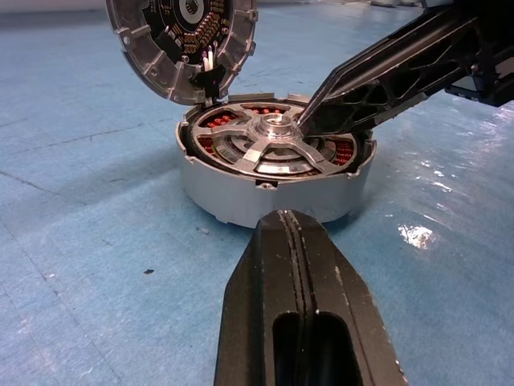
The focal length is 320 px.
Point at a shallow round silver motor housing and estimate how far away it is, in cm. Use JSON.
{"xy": [249, 164], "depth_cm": 13.1}
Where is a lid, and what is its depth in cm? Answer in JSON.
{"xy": [166, 35], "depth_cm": 14.6}
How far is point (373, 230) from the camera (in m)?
0.148
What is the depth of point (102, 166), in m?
0.179
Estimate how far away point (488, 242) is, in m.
0.146
